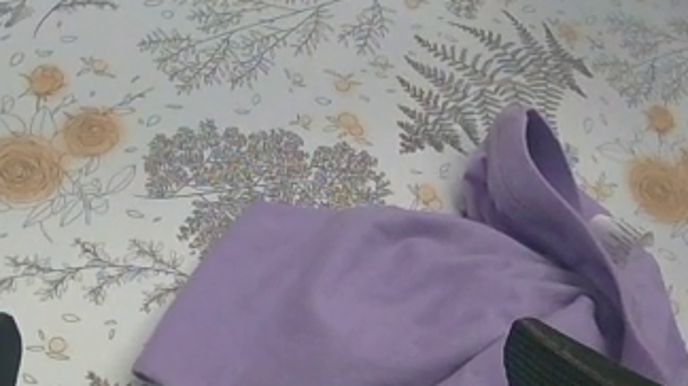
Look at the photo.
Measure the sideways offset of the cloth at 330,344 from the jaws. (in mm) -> 28 millimeters right, more or less.
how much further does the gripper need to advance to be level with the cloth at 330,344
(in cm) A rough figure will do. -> 10 centimeters more.
